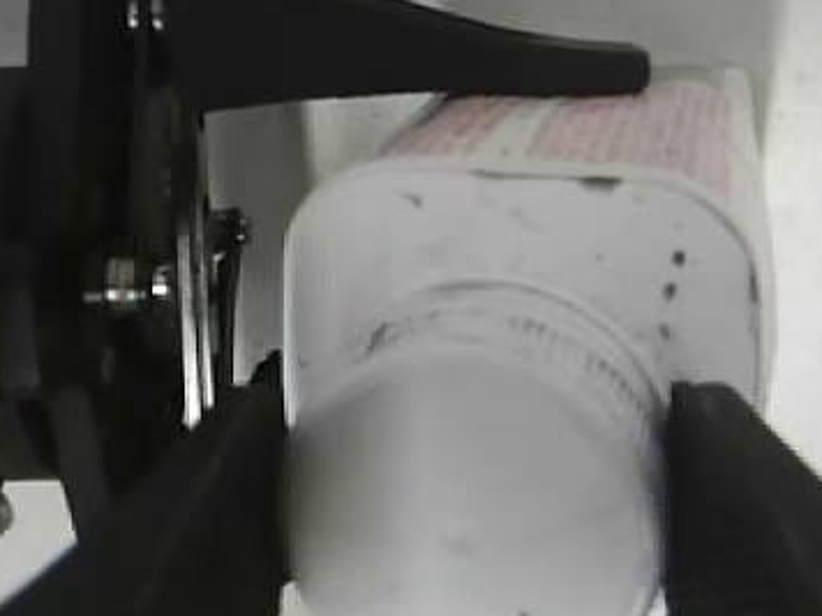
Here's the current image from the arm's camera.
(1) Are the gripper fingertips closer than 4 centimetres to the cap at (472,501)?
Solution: Yes.
